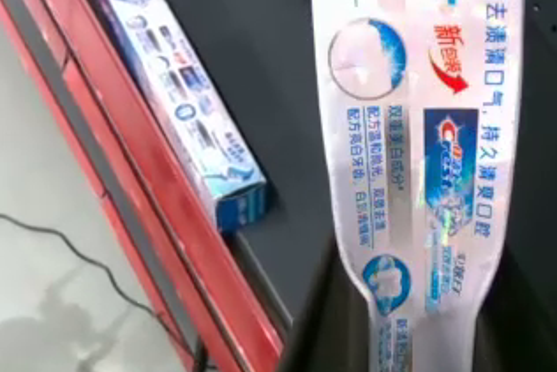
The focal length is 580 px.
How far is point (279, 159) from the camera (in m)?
0.367
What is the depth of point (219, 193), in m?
0.310
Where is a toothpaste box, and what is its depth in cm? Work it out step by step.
Pixel: (212, 150)
Edges: (147, 97), (203, 67)
Size in the image = sqrt((203 - 147)**2 + (97 - 67)**2) = 64 px
True size ~ 3.7 cm
Depth = focal length * true size / size in the image = 580 * 3.7 / 64 = 33.5 cm
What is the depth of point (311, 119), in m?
0.388
